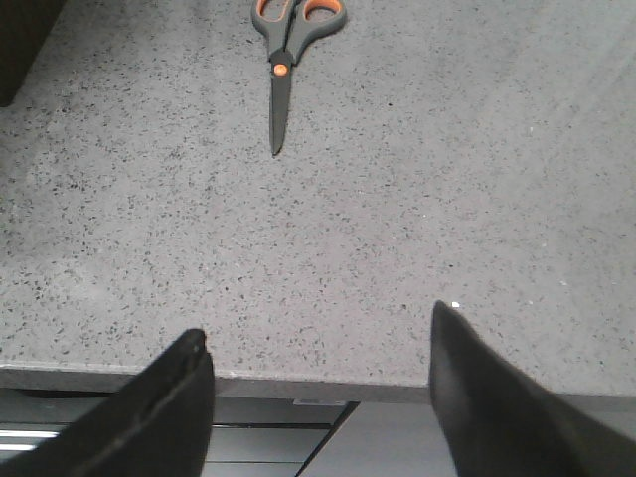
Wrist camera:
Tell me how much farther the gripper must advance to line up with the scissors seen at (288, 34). 33 centimeters
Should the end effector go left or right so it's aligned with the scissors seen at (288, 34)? left
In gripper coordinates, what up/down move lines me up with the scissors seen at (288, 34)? up by 8 centimeters
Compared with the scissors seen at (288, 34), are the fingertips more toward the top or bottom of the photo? bottom
